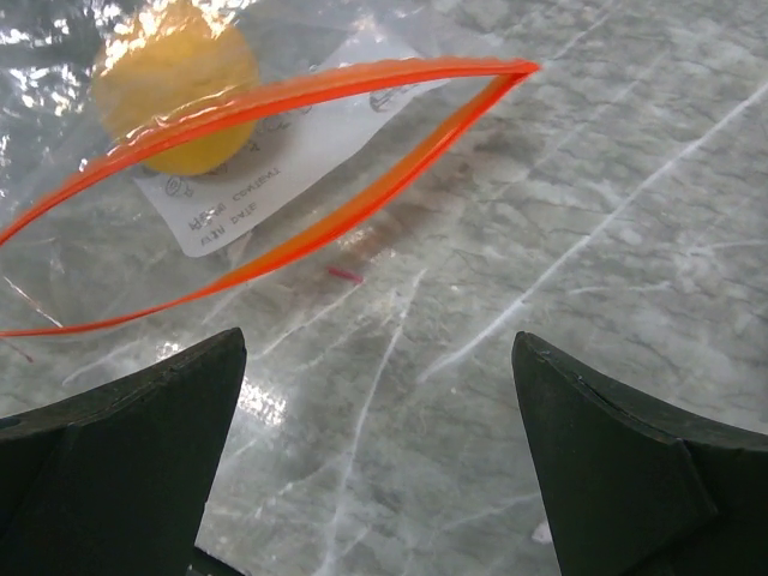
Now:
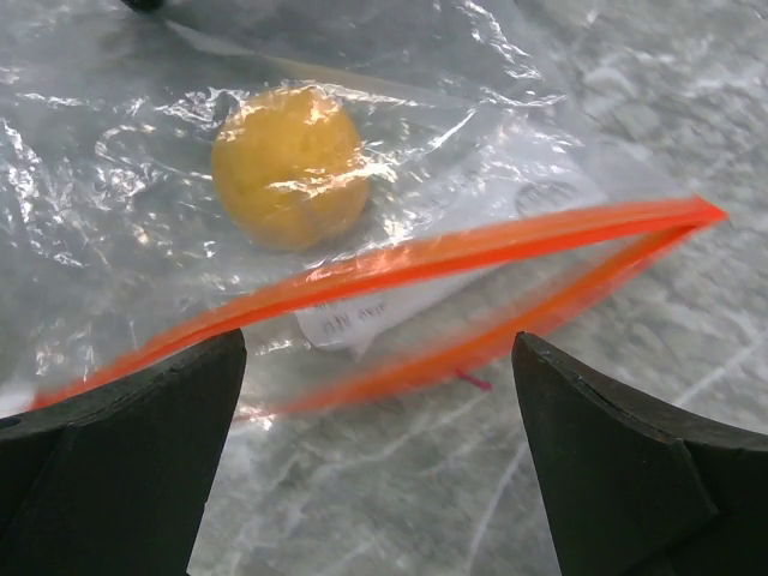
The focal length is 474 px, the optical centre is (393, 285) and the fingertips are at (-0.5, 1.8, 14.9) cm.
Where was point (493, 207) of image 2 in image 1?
[352, 109]
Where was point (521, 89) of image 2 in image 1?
out of view
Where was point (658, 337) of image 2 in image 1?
[522, 214]
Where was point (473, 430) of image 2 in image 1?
[348, 321]
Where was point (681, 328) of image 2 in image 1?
[543, 202]
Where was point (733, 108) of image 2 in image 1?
out of view
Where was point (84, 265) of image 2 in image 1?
out of view
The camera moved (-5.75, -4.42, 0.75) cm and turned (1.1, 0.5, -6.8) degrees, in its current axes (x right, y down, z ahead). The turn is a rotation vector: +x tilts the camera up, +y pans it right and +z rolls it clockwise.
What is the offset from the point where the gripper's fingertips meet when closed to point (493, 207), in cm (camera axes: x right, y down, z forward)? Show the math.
Same point in image 1: (352, 109)
Lens distortion: small
Corrected for the turn = (352, 109) rotated by (-1.1, -0.5, 6.8) degrees = (369, 115)
Parallax in x = 369 - 493 = -124 px
Pixels from centre = 369 - 393 = -24 px
Depth = (focal length * move right - pixels from centre * move ahead) / parallax = (474 * (-5.75) - (-24) * 0.75) / (-124) = (-2725.5 - (-18)) / (-124) = -2707.5 / (-124) = 21.8 cm
Right of the camera = (x - centre x) * depth / focal length = (493 - 393) * 21.8 / 474 = 4.6 cm
Down from the camera = (y - centre y) * depth / focal length = (207 - 285) * 21.8 / 474 = -3.6 cm
From the fingertips = (right, down, depth) - fingertips = (4.6, -3.6, 21.8) - (-0.5, 1.8, 14.9) = (5.1, -5.4, 6.9) cm
Is that point where the fingertips would close? no
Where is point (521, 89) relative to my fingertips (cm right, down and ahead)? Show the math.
Same point in image 1: out of view, so can't triangulate
Estimated depth ≈ 22.3 cm
Right of the camera = (x - centre x) * depth / focal length = (521 - 393) * 22.3 / 474 = 6.0 cm
Down from the camera = (y - centre y) * depth / focal length = (89 - 285) * 22.3 / 474 = -9.2 cm
From the fingertips = (right, down, depth) - fingertips = (6.0, -9.2, 22.3) - (-0.5, 1.8, 14.9) = (6.5, -11.0, 7.4) cm
Is that point where the fingertips would close? no
